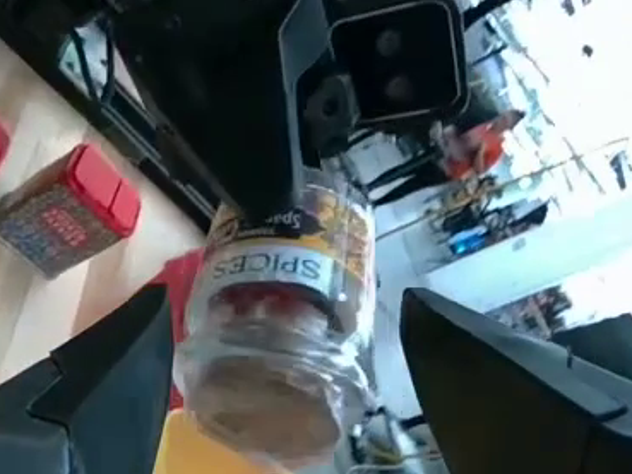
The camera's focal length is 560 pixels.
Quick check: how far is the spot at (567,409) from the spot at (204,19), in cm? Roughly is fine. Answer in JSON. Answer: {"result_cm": 13}
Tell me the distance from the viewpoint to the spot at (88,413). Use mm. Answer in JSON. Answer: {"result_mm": 59}
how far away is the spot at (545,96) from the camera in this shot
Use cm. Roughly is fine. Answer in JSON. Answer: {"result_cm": 504}
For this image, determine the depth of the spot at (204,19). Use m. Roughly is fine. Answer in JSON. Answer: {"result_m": 0.15}
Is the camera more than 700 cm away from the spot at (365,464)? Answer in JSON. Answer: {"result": false}
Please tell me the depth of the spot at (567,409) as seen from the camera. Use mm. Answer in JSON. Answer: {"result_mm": 67}
